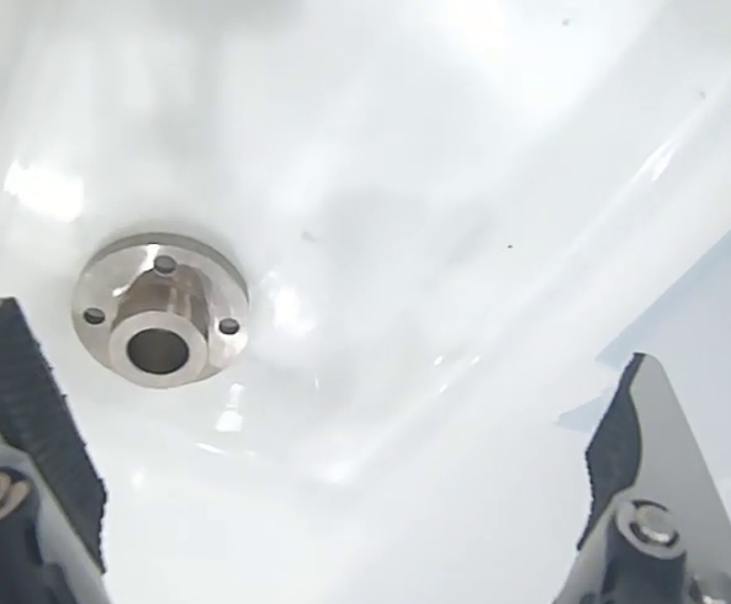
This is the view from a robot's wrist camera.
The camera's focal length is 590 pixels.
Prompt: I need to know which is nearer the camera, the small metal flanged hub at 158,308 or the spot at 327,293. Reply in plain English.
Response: Weighing the small metal flanged hub at 158,308 against the spot at 327,293 for camera distance, the nearer is the small metal flanged hub at 158,308.

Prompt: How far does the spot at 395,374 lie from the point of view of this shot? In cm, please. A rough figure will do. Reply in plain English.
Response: From the look of it, the spot at 395,374 is 23 centimeters from the camera.

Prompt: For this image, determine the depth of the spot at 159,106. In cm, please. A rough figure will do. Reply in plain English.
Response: The z-distance from the camera to the spot at 159,106 is 16 centimeters.

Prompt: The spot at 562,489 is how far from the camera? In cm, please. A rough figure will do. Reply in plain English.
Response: The distance from the camera to the spot at 562,489 is 29 centimeters.

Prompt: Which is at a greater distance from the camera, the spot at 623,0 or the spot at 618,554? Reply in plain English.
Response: Of the pair the spot at 623,0 and the spot at 618,554, the one farther out is the spot at 623,0.

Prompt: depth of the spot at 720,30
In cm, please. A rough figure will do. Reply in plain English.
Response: The camera is separated from the spot at 720,30 by 18 centimeters.

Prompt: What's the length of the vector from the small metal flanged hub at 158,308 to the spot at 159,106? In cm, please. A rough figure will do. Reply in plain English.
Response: The small metal flanged hub at 158,308 and the spot at 159,106 are 6 centimeters apart.

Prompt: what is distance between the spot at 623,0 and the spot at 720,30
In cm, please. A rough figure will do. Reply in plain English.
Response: From the spot at 623,0 to the spot at 720,30 it is 3 centimeters.

